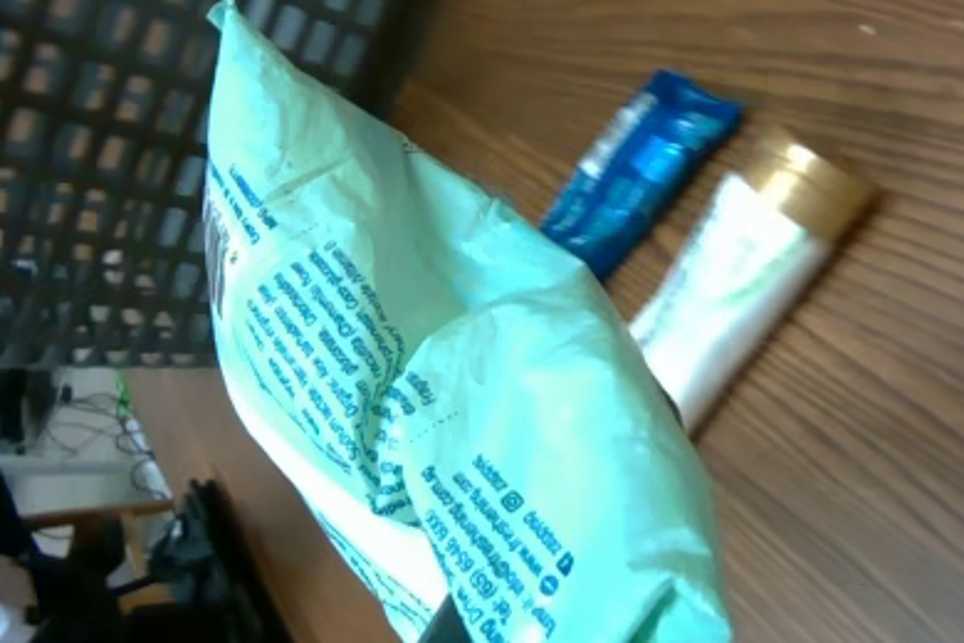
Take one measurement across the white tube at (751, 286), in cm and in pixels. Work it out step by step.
Physical size: about 4.6 cm
Edge pixels: (691, 241), (784, 311)
Apparent size = sqrt((784 - 691)^2 + (311 - 241)^2) = 116 px
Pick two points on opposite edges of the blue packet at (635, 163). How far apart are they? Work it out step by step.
Physical size: about 4.7 cm
Edge pixels: (602, 135), (674, 196)
Apparent size = sqrt((674 - 602)^2 + (196 - 135)^2) = 94 px
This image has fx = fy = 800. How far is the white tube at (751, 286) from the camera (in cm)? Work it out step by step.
Depth = focal length * physical size / apparent size = 800 * 4.6 / 116 = 31.7 cm
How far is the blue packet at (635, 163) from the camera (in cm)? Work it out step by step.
Depth = focal length * physical size / apparent size = 800 * 4.7 / 94 = 40.0 cm
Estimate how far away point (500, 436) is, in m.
0.085
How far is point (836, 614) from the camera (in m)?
0.302
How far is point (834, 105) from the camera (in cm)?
34.2
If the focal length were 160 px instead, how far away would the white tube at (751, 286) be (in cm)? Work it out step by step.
Depth = focal length * physical size / apparent size = 160 * 4.6 / 116 = 6.3 cm
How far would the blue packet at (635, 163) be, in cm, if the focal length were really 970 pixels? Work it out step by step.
Depth = focal length * physical size / apparent size = 970 * 4.7 / 94 = 48.5 cm
